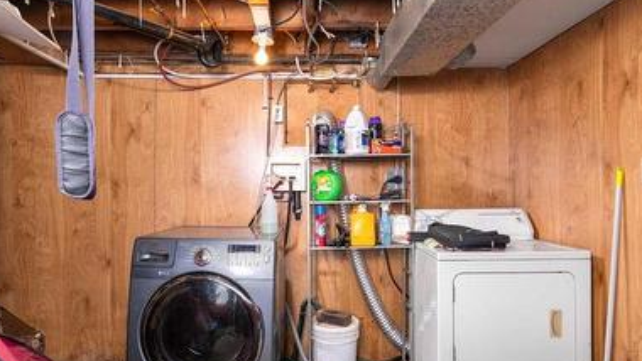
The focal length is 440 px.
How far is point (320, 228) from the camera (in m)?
2.695
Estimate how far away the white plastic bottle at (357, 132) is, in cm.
275.4
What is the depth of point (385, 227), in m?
2.695
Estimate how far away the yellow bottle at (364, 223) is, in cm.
263.9
